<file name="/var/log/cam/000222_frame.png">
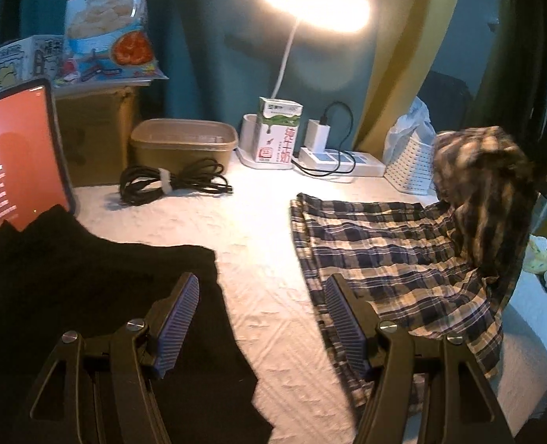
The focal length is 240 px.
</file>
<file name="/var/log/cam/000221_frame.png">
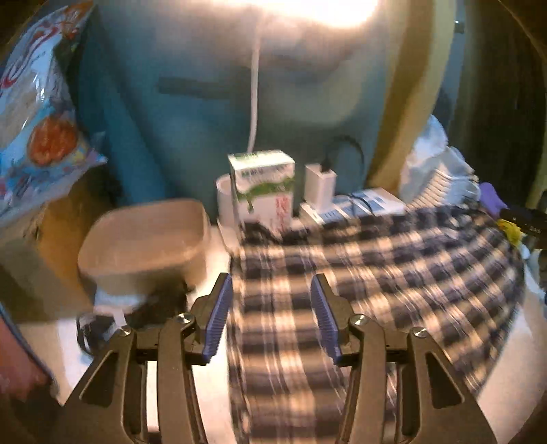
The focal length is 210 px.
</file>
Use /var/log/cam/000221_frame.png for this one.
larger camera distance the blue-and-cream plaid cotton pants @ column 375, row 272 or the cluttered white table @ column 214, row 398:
the blue-and-cream plaid cotton pants
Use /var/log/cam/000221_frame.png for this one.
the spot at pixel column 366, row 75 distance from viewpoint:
17 cm
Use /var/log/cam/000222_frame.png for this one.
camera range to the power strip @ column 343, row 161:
44 cm
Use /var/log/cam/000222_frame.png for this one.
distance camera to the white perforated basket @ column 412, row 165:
41 cm
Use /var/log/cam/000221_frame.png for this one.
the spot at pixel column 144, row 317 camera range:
16 cm
